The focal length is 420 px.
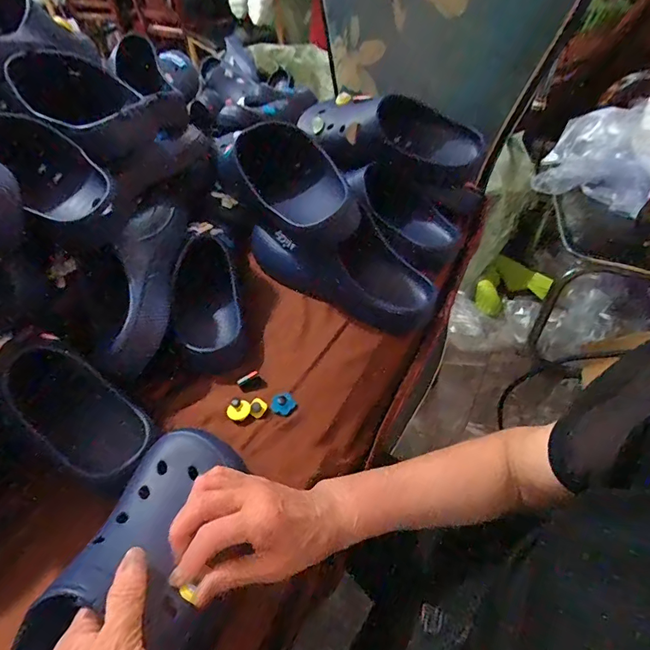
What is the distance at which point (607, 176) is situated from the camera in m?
1.007

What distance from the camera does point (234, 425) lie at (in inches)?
17.25

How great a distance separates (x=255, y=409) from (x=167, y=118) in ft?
1.481

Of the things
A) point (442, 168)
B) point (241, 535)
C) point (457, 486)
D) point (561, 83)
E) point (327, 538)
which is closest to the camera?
point (241, 535)

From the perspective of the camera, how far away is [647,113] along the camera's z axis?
96.7 cm

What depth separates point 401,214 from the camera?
0.662 metres

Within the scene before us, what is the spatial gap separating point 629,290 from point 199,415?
55.53 inches

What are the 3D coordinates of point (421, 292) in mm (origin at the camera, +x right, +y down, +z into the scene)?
(126, -42, 547)

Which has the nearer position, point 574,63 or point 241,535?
point 241,535

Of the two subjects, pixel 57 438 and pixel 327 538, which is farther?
pixel 57 438

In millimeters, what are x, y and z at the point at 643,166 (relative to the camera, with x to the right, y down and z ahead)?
(714, -356, 946)

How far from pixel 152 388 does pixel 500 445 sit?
13.98 inches

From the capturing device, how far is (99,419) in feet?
1.341

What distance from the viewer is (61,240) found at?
451 mm

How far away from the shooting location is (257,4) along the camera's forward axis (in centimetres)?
234.2

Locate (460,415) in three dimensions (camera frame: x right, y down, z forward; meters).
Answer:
(0.369, 0.246, 1.146)

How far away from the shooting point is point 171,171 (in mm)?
599

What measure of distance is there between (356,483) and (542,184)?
103.0cm

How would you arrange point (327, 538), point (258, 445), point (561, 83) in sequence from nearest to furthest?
point (327, 538) < point (258, 445) < point (561, 83)

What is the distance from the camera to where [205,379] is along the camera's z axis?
1.570 feet

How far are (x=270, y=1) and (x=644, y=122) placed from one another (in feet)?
6.949

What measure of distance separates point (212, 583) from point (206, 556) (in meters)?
0.017

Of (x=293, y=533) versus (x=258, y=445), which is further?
(x=258, y=445)
